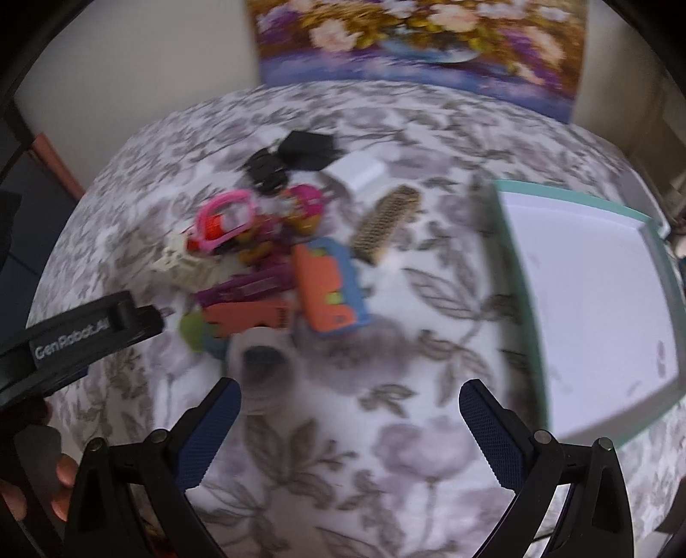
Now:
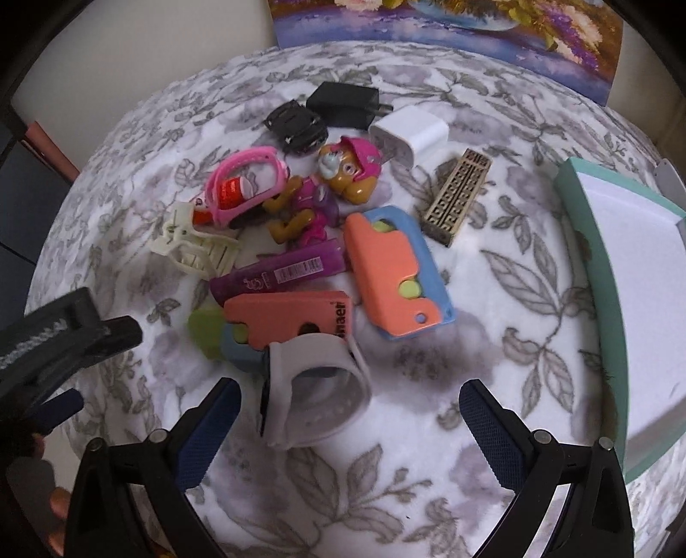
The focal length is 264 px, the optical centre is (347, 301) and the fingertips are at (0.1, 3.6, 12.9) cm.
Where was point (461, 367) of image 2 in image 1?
[379, 360]
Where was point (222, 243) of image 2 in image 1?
[207, 266]
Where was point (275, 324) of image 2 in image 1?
[239, 323]
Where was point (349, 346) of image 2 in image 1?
[285, 337]
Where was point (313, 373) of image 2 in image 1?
[261, 357]
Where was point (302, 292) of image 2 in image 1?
[259, 301]
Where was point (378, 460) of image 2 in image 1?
[312, 432]
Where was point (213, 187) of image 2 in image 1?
[202, 222]
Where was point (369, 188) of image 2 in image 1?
[315, 224]
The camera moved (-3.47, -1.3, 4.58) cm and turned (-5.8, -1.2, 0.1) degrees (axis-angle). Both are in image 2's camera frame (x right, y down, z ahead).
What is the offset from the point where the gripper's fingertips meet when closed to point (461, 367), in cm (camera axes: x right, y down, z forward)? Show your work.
Same point in image 1: (379, 360)
Lens distortion: too large to triangulate
Depth: about 12.5 cm
Right of the camera: about 5.9 cm
Down from the camera: about 3.4 cm
From the fingertips = (right, down, depth) - fingertips = (5.9, 3.4, 12.5) - (0.1, 3.6, 12.9) = (5.8, -0.2, -0.4) cm
Would closing now pinch that exact spot? no
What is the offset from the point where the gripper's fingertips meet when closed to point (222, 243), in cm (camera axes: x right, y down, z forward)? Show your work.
Same point in image 1: (207, 266)
Lens distortion: too large to triangulate
Depth: about 15.7 cm
Right of the camera: about -8.2 cm
Down from the camera: about -3.8 cm
From the fingertips = (right, down, depth) - fingertips = (-8.2, -3.8, 15.7) - (0.1, 3.6, 12.9) = (-8.3, -7.4, 2.8) cm
Would closing now pinch that exact spot? no
